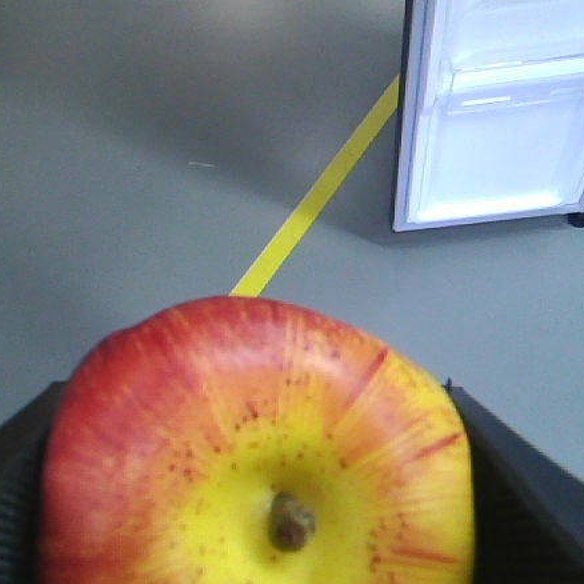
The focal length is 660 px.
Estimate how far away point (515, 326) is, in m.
1.24
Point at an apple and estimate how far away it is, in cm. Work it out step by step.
Pixel: (248, 454)
Opposite edges: (46, 452), (468, 452)
Apparent size = 468 − 46 = 422 px
Actual size ≈ 6.1 cm
Distance = focal length × actual size / apparent size = 660 × 6.1 / 422 = 9.5 cm
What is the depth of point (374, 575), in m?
0.09
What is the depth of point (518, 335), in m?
1.22
